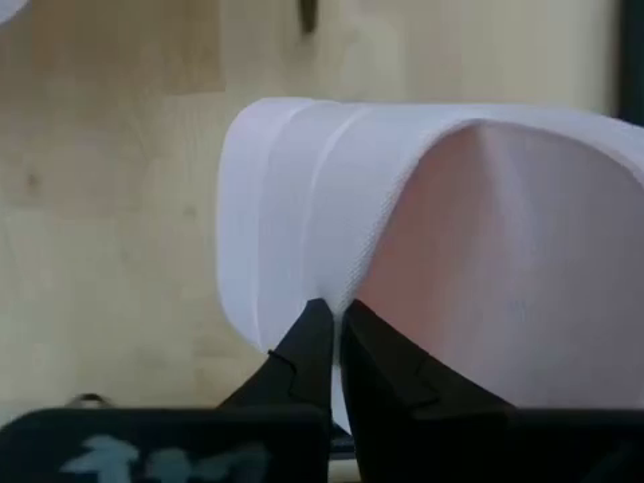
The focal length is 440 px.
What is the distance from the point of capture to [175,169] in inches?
13.27

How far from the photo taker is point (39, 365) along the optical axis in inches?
13.78

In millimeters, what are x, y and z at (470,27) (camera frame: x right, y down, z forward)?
(110, -160, 333)

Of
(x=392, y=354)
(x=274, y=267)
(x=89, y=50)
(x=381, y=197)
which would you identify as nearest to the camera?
(x=392, y=354)

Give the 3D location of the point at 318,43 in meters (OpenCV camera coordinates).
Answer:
(-0.003, -0.151, 0.331)

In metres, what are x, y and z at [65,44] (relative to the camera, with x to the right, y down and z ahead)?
(-0.201, -0.154, 0.324)

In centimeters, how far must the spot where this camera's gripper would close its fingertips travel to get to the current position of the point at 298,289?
1.3

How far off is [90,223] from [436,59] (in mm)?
300

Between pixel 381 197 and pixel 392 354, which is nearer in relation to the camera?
pixel 392 354

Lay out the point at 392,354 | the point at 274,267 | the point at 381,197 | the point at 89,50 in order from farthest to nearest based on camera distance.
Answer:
1. the point at 89,50
2. the point at 274,267
3. the point at 381,197
4. the point at 392,354

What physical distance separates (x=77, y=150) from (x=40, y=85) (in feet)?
0.190

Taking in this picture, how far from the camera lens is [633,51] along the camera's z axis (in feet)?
1.108

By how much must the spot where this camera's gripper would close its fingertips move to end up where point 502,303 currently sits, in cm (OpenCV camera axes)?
(5.1, -0.1, 2.5)

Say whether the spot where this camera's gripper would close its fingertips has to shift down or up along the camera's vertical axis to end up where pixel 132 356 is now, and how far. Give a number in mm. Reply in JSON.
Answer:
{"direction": "down", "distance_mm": 77}

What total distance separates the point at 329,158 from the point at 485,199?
50 millimetres

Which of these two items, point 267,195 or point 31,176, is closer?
point 267,195

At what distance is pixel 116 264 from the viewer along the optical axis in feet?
1.126

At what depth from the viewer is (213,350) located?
353mm

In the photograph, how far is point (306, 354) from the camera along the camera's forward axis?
7.4 cm

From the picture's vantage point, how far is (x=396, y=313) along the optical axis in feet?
0.452

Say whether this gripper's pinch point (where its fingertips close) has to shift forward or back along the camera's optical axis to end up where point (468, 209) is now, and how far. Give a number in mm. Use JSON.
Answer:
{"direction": "forward", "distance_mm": 24}

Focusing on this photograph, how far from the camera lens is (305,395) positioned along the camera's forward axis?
61mm

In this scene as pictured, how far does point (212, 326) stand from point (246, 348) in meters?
0.033

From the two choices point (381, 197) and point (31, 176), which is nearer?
point (381, 197)

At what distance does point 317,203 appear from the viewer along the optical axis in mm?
110

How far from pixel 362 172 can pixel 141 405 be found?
0.336 meters

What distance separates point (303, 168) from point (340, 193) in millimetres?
16
